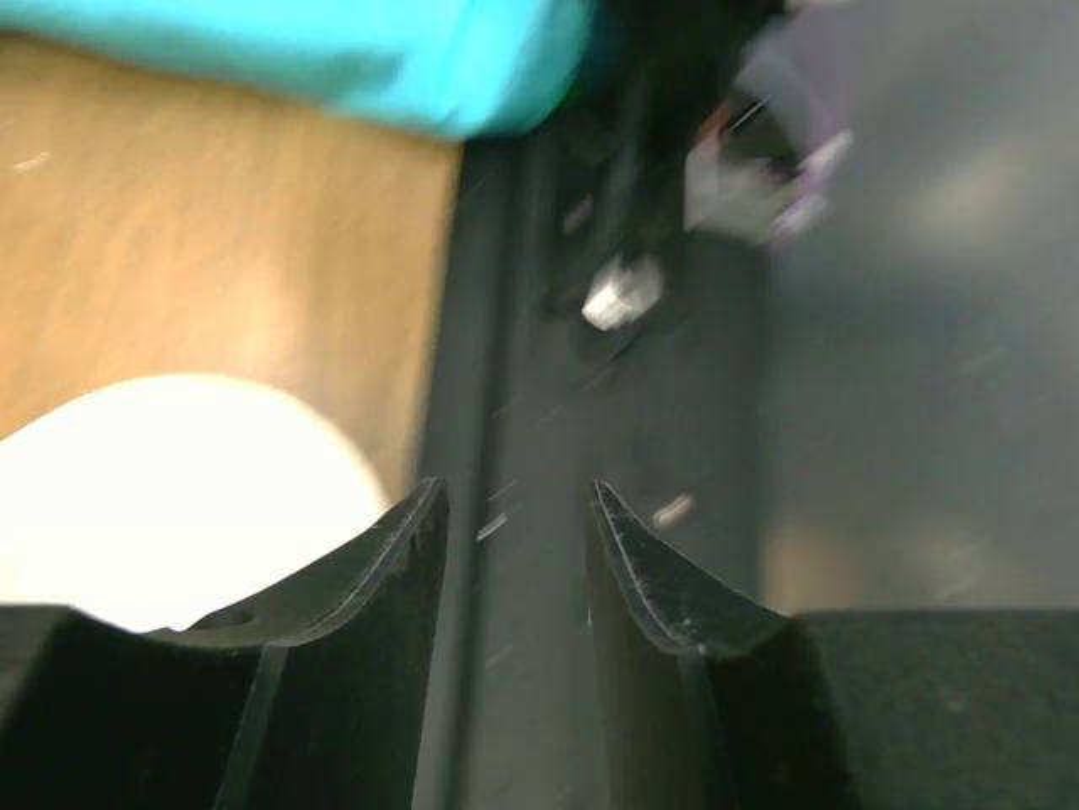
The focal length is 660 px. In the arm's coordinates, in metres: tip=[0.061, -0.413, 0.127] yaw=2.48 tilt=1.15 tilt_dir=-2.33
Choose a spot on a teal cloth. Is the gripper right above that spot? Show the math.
Teal cloth: pixel (450, 68)
Where the gripper would land: (468, 535)
Gap right in the image ≈ -0.017 m
Gap up in the image ≈ 0.182 m
Image right, in the arm's axes = (cos(yaw), sin(yaw)) = (cos(2.48), sin(2.48)) = (-0.789, 0.614)
Image up, in the arm's axes = (-sin(yaw), cos(yaw)) = (-0.614, -0.789)
Move = gap right * image right + gap up * image up = -0.017 * (-0.789, 0.614) + 0.182 * (-0.614, -0.789) = (-0.098, -0.154) m
Target = tip + move = (0.061, -0.413) + (-0.098, -0.154) = (-0.037, -0.567) m
Length of the move = sqrt((-0.098)^2 + (-0.154)^2) = 0.183 m
Lined up (within 0.02 m)? 0.183 >= 0.02, so no
